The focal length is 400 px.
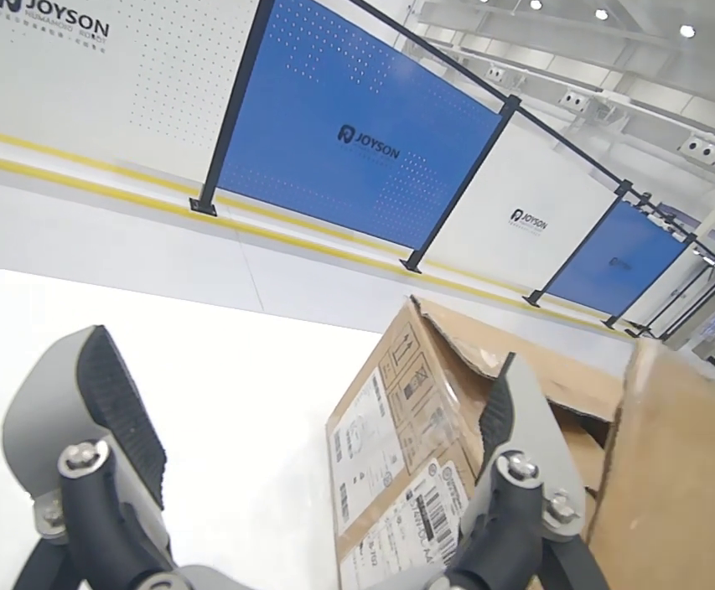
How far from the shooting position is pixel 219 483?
29.3cm

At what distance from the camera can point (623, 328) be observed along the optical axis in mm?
4613

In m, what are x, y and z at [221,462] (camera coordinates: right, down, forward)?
(-0.111, 0.138, 0.309)

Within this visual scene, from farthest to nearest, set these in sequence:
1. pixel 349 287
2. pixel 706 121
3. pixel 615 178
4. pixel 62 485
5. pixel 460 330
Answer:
1. pixel 706 121
2. pixel 615 178
3. pixel 349 287
4. pixel 460 330
5. pixel 62 485

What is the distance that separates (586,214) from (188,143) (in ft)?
9.220

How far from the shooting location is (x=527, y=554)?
70mm

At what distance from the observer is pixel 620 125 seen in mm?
7042

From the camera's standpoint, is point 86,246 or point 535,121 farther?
point 535,121

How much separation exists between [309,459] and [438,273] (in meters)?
2.783

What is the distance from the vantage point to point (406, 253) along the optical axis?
9.546 ft

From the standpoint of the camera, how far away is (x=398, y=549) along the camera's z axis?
223mm

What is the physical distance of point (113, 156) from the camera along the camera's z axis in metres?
1.850

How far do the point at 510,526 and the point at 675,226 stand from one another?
15.505 feet

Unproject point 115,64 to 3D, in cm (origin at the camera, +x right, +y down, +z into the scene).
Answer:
(-102.0, -97.9, 164.5)

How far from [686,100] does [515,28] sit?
9.878 feet

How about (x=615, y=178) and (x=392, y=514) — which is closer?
(x=392, y=514)

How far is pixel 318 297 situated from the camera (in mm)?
1955

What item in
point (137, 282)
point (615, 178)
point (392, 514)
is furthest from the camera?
point (615, 178)

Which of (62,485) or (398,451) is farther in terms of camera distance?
(398,451)

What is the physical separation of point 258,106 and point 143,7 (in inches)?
23.39

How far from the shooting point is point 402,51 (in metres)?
2.055

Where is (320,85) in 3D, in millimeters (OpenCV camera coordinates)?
(-180, -1005, 2001)

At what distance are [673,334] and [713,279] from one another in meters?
0.763
